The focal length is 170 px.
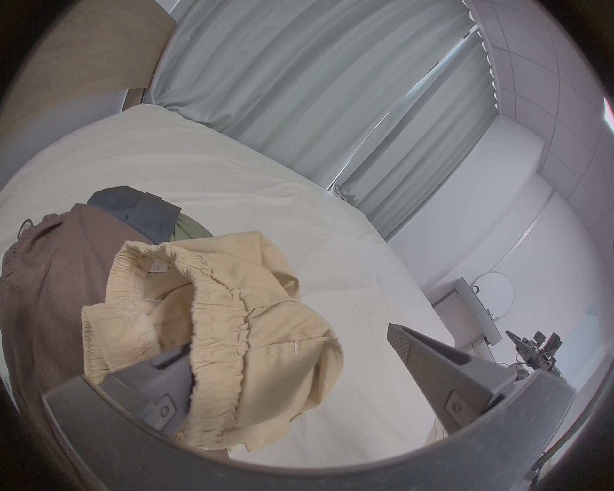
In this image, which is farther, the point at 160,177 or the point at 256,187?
the point at 256,187

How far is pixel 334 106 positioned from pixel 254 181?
82.7 centimetres

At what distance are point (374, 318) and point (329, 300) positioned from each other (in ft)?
0.557

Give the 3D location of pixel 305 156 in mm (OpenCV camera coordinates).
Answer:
(-12, -650, 1109)

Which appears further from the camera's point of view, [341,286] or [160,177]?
[341,286]

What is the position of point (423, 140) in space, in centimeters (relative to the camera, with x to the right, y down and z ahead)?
(111.5, -101.0, 121.1)

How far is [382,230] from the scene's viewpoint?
2032 millimetres

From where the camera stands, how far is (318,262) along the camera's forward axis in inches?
17.92

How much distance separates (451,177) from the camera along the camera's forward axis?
163.9 centimetres

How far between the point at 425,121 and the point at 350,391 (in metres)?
1.838

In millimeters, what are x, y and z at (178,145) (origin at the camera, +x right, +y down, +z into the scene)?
(-423, -330, 407)

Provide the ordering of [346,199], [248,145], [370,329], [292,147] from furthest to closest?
[346,199], [292,147], [248,145], [370,329]

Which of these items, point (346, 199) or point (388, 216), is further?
point (388, 216)

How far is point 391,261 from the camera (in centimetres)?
102.5

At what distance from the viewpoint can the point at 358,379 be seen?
10.01 inches

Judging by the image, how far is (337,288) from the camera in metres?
0.422

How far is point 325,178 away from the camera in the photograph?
129.3 cm

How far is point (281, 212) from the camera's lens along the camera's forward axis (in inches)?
20.94

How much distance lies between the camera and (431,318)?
0.774 metres

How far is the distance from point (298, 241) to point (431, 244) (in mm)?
2125

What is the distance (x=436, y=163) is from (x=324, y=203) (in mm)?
1568

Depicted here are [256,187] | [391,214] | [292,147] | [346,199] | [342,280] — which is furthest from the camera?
[391,214]

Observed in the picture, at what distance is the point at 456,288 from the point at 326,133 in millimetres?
2387
